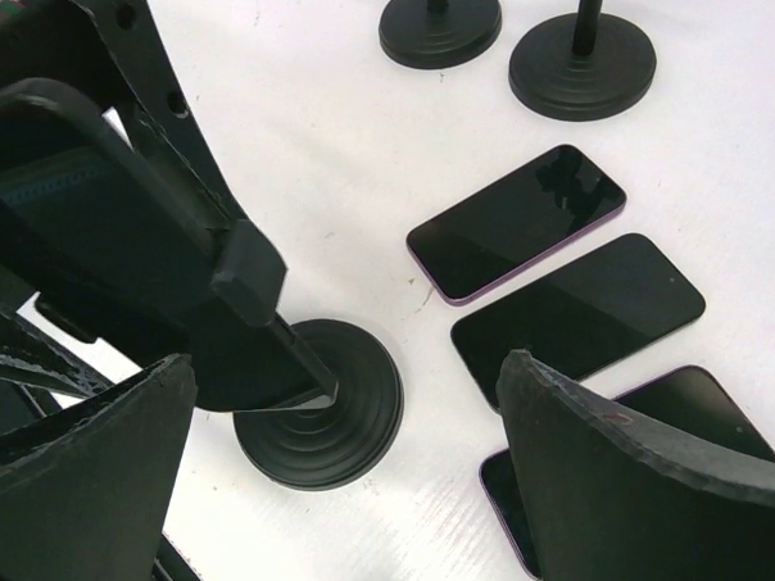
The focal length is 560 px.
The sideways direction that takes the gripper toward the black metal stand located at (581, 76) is right.
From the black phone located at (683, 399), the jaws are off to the left as seen in the photo.
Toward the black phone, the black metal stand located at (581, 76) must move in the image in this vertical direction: down.
